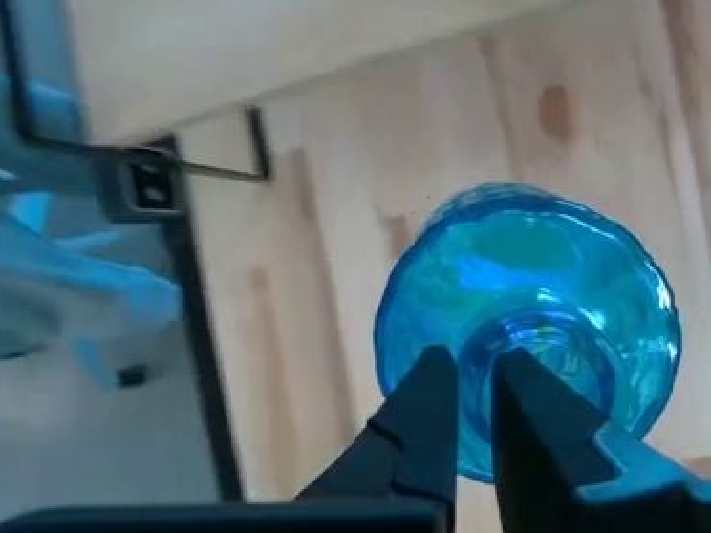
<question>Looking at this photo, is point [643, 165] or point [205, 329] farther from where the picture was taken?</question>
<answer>point [205, 329]</answer>
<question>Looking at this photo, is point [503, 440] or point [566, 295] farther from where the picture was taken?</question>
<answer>point [566, 295]</answer>
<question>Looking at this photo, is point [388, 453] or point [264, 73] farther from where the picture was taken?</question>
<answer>point [264, 73]</answer>
